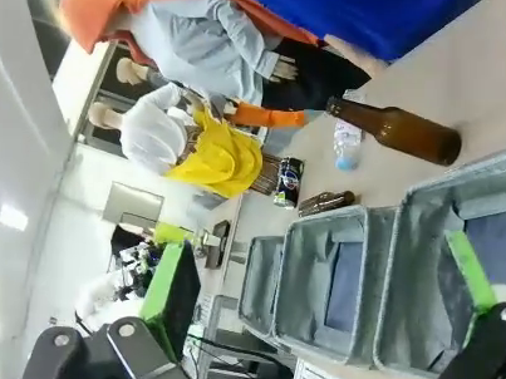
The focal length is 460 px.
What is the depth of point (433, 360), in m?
0.466
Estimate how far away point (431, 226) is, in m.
0.537
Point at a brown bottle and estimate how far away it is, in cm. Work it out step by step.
Pixel: (399, 131)
Edges: (386, 146), (401, 109)
Span in the image = √((401 − 386)² + (146 − 109)²) = 40 px
Actual span ≈ 5.2 cm
Depth = focal length × actual span ÷ span in the image = 460 × 5.2 ÷ 40 = 59.8 cm
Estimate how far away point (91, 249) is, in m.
5.263
